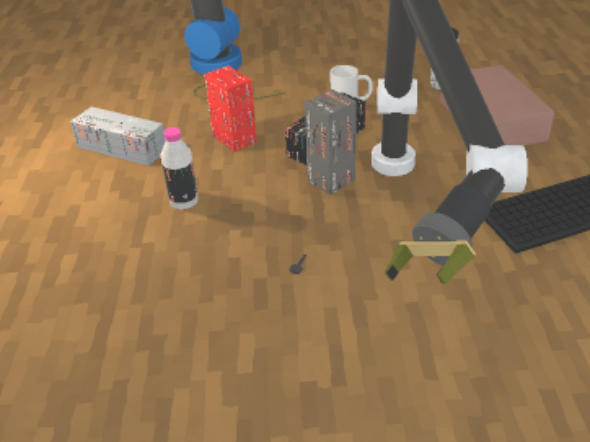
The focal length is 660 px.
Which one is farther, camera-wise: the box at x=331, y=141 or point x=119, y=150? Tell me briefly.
Between the box at x=331, y=141 and point x=119, y=150, the object deeper in the scene is point x=119, y=150.
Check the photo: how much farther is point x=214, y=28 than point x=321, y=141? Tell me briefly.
In this image, point x=214, y=28 is behind point x=321, y=141 by roughly 0.40 m.
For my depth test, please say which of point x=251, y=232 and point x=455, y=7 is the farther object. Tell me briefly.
Between point x=251, y=232 and point x=455, y=7, the object deeper in the scene is point x=455, y=7.
